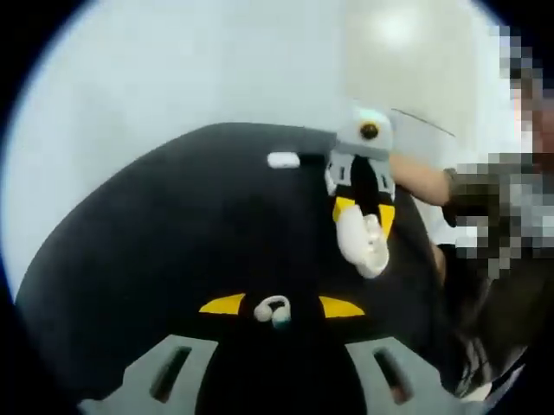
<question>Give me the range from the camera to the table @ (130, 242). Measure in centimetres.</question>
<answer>The depth of the table @ (130, 242) is 16.4 centimetres.</answer>
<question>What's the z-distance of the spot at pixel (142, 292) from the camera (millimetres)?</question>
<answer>The z-distance from the camera to the spot at pixel (142, 292) is 120 millimetres.</answer>
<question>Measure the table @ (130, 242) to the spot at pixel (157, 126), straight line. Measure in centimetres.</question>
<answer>From the table @ (130, 242) to the spot at pixel (157, 126) it is 46.7 centimetres.</answer>
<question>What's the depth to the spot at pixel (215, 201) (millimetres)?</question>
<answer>The spot at pixel (215, 201) appears at a camera distance of 236 millimetres.</answer>
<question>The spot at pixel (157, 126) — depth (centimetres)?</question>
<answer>The spot at pixel (157, 126) appears at a camera distance of 43.7 centimetres.</answer>
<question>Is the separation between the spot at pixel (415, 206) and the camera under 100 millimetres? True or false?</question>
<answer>False.</answer>
